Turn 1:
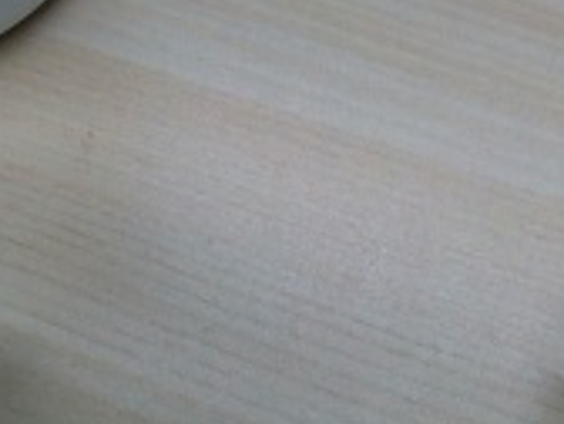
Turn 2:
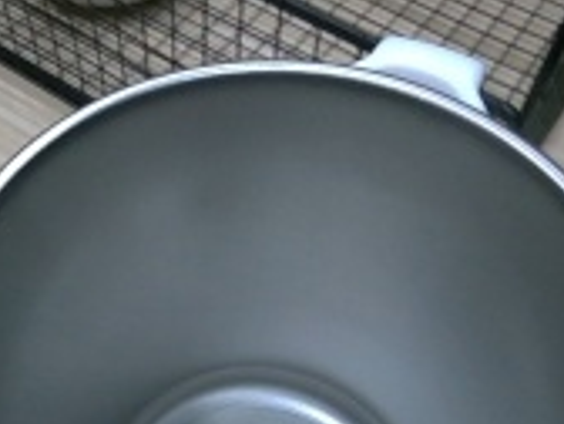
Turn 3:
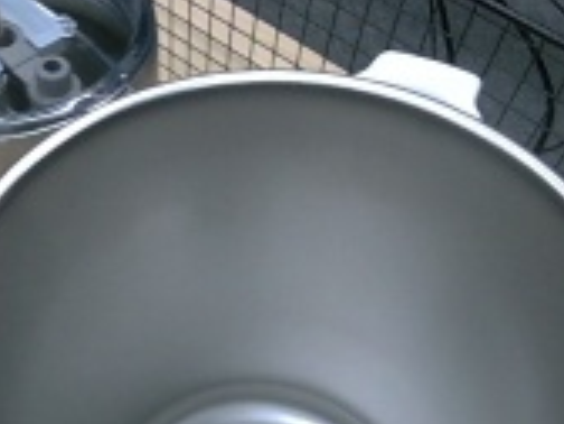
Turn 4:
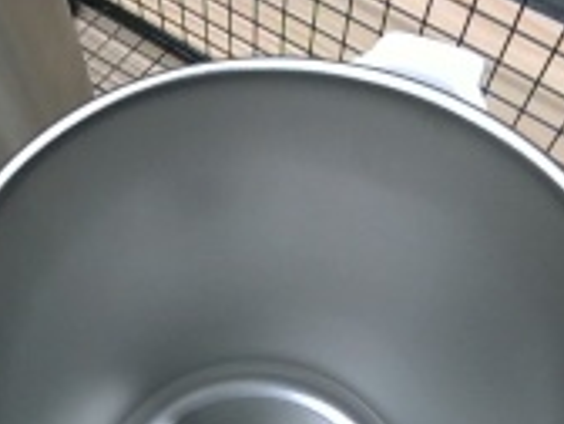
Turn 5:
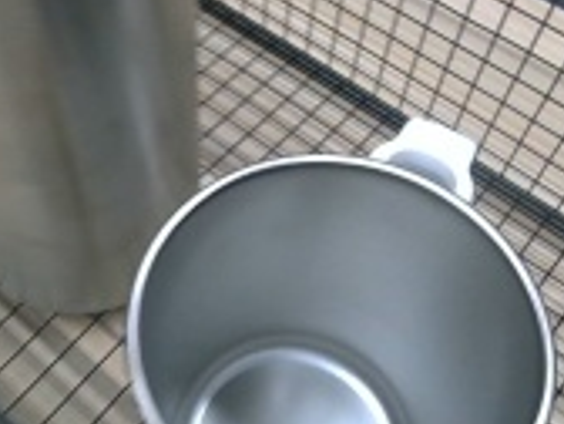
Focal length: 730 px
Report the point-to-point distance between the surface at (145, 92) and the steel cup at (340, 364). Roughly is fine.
103 millimetres.
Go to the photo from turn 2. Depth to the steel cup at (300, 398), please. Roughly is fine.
128 millimetres.
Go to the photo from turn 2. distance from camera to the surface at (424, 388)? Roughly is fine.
114 millimetres.
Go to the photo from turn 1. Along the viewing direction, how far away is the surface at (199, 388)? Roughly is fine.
100 millimetres.
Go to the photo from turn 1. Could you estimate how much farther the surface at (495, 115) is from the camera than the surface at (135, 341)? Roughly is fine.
27 millimetres.
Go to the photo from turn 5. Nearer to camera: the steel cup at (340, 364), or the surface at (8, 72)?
The surface at (8, 72).
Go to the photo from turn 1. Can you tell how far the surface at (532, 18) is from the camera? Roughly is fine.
142 millimetres.
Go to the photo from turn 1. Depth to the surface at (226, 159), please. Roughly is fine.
120 millimetres.
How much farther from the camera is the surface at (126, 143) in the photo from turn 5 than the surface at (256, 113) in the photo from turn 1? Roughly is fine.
64 millimetres.
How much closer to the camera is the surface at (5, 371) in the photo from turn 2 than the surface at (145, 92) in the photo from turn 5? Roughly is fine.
89 millimetres.
